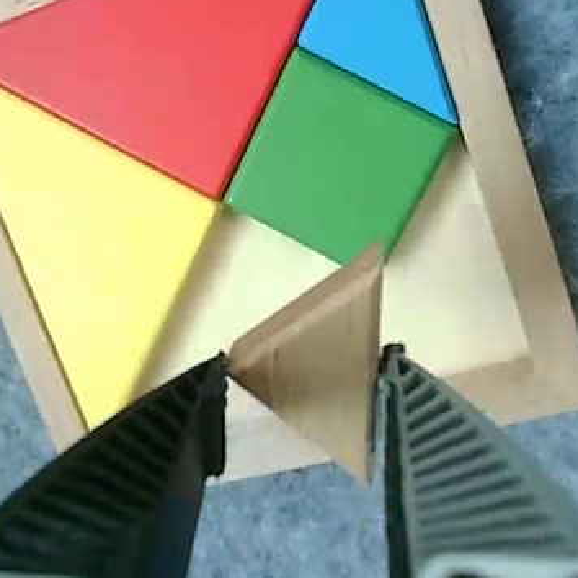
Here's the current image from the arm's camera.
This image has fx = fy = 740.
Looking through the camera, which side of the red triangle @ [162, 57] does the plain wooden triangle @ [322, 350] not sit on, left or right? left
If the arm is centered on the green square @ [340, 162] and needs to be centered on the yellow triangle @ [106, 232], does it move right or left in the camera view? left
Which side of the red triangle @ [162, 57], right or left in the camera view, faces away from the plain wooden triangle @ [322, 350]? left
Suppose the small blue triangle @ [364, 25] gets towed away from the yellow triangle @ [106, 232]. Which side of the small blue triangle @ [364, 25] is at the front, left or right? right
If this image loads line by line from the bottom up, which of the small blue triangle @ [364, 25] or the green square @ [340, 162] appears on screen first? the green square
